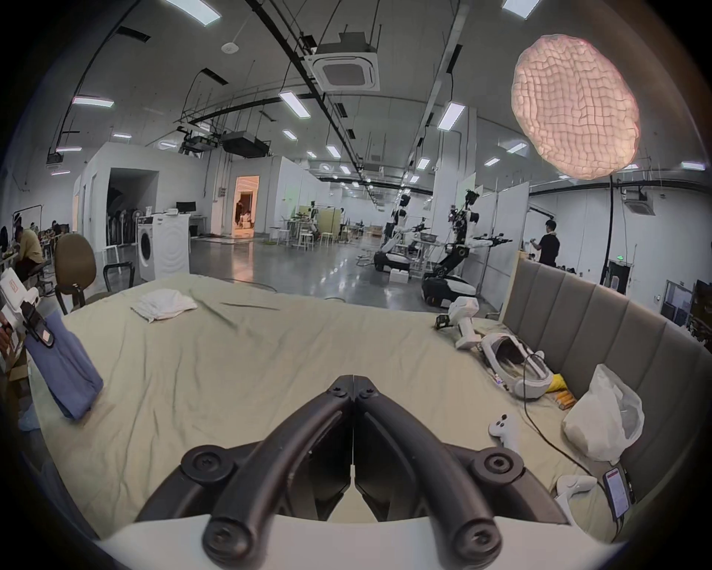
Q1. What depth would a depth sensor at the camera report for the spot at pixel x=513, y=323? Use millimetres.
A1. 834 millimetres

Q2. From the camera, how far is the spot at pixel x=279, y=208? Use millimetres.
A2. 6463 millimetres

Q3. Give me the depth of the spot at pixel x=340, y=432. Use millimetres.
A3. 76 millimetres

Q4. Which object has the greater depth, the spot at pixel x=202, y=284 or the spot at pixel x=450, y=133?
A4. the spot at pixel x=450, y=133

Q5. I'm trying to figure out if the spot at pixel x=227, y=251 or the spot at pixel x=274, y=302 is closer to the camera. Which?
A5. the spot at pixel x=274, y=302

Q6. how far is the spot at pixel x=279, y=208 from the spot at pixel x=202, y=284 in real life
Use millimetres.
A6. 6334 millimetres

